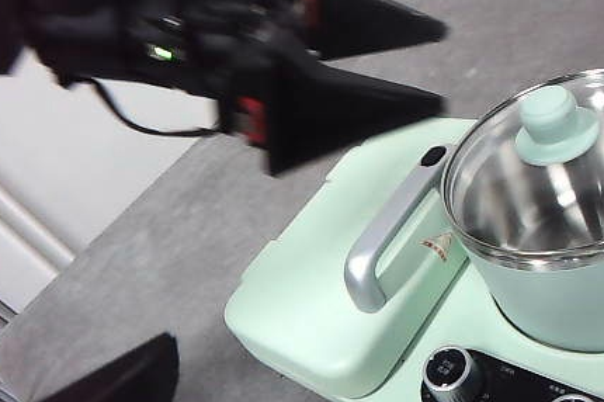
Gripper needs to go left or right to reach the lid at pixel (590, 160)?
For the lid at pixel (590, 160), it's right.

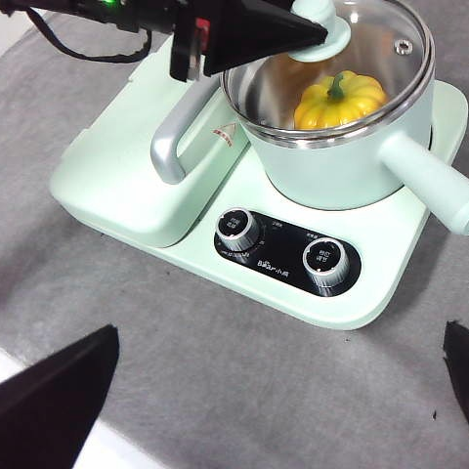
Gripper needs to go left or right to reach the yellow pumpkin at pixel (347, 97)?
For the yellow pumpkin at pixel (347, 97), it's right.

